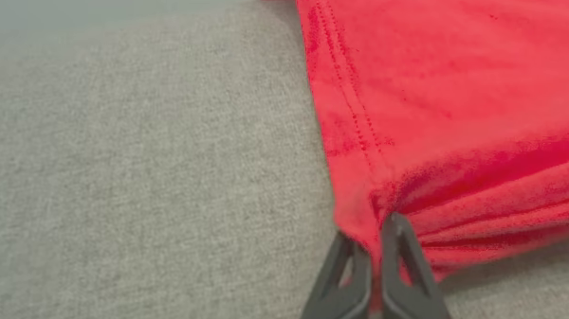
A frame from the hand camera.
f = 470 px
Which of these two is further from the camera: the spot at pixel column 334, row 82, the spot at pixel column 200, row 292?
Probably the spot at pixel column 334, row 82.
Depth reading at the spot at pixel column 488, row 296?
About 0.111 metres from the camera.
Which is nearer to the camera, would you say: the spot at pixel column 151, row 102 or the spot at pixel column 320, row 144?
The spot at pixel column 320, row 144 sits closer.
